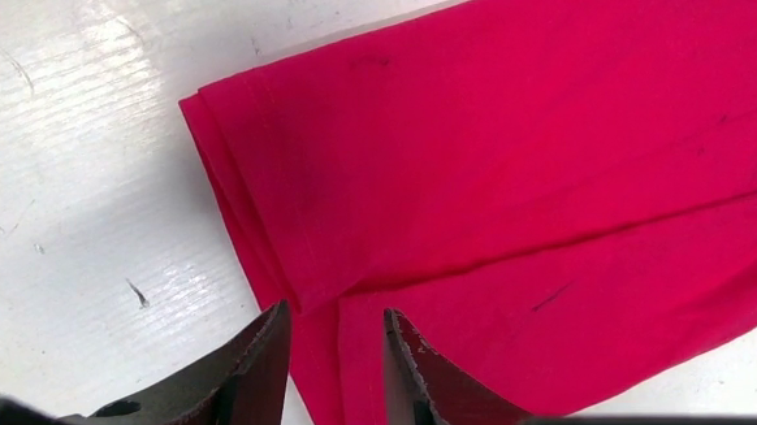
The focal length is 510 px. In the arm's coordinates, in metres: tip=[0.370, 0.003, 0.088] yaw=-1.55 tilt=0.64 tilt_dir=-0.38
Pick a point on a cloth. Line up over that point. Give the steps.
Cloth: pixel (530, 167)
Going straight down, the gripper lands at: (297, 254)
Error right in the picture ≈ 0.110 m
Error up in the picture ≈ 0.033 m
Picture right, in the arm's axes = (cos(yaw), sin(yaw)) = (cos(-1.55), sin(-1.55)) = (0.021, -1.000)
Picture up, in the arm's axes = (-sin(yaw), cos(yaw)) = (1.000, 0.021)
Move = error right * picture right + error up * picture up = 0.110 * (0.021, -1.000) + 0.033 * (1.000, 0.021) = (0.035, -0.109) m
Target = tip + move = (0.370, 0.003) + (0.035, -0.109) = (0.405, -0.106) m
Length of the move = sqrt(0.035^2 + (-0.109)^2) = 0.114 m
Lined up before the move (within 0.02 m)? 0.114 >= 0.02, so no
